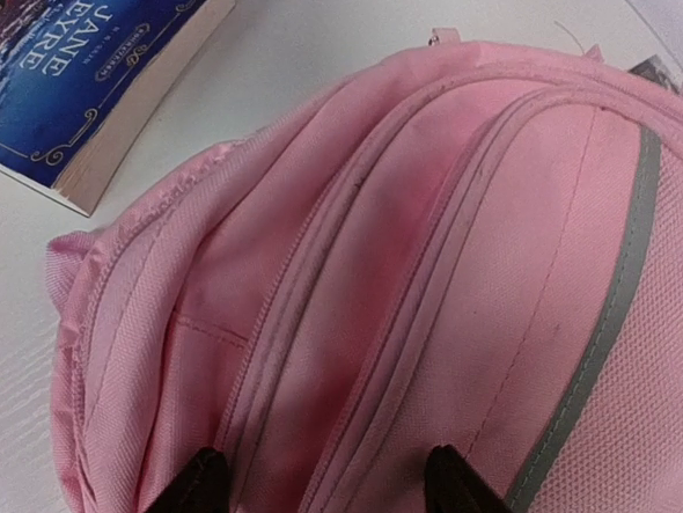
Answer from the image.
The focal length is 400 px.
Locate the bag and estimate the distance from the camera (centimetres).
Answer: column 432, row 276, 9.4 centimeters
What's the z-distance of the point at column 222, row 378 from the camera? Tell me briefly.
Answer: The point at column 222, row 378 sits about 9.4 centimeters away.
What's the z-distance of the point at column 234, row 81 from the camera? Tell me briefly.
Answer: About 18.4 centimeters from the camera.
